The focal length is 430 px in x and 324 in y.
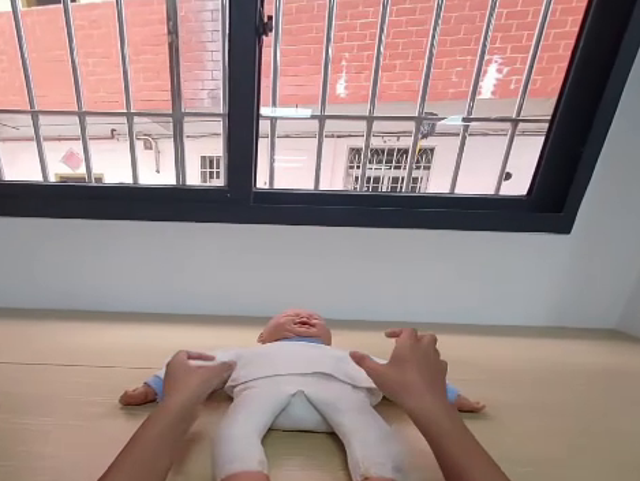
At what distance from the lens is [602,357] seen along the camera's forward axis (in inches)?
35.26

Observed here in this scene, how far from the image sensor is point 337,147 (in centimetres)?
492.5

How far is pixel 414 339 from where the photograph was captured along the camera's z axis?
0.441m

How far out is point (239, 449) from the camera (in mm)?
329

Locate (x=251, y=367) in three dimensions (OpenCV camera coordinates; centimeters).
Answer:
(-8.5, 20.9, 51.3)

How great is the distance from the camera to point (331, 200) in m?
1.059

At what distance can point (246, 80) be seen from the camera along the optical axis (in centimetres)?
96.8

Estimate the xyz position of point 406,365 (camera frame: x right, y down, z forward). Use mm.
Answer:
(84, 156, 398)

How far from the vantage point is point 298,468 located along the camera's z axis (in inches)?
14.57

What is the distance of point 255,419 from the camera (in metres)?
0.374

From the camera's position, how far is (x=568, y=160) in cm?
105.9

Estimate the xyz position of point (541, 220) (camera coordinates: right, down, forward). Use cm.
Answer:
(48.2, -4.2, 107.5)
